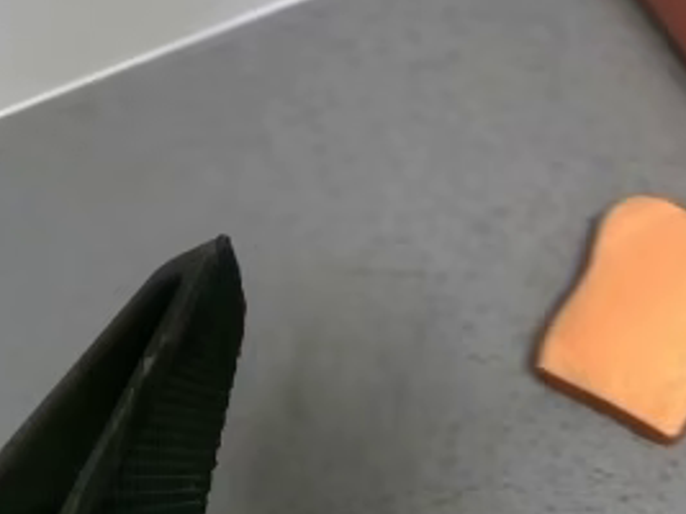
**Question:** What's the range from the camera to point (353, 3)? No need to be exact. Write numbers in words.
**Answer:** Fifty-six centimetres.

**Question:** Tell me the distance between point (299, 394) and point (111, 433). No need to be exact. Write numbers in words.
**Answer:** Thirty-seven centimetres.

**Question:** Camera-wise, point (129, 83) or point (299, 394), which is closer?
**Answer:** Point (299, 394).

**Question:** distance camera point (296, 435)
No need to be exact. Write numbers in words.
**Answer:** Forty-four centimetres.

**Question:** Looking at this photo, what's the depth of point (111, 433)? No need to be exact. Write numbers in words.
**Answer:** Nine centimetres.

